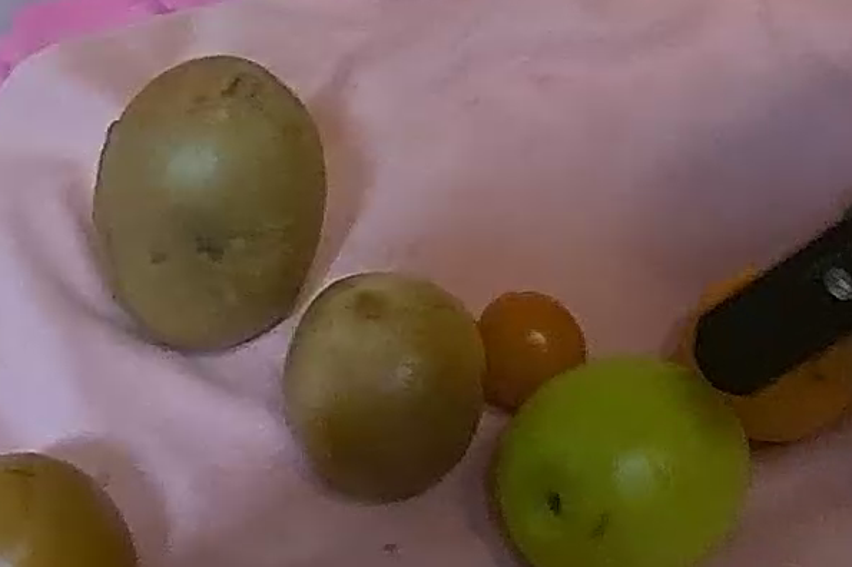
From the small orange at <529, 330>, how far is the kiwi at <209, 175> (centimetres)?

7.4 cm

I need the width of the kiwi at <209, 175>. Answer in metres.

0.049 m

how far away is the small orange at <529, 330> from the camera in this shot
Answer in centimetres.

22.3 cm

